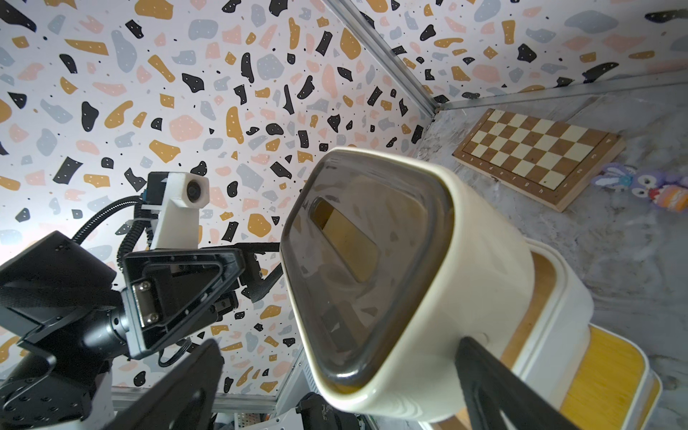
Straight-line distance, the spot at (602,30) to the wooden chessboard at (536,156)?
It comes to 187 mm.
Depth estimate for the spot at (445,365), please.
The camera is 103 mm from the spot at (445,365).
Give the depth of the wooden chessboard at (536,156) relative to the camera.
Approximately 420 mm.
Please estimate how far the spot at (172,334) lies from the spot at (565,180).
~525 mm
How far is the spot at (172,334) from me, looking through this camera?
158 mm or so.
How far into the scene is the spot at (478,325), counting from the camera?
It's 106 mm away.
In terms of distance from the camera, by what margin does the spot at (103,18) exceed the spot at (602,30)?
69 mm farther.
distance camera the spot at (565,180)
Estimated at 374 mm.
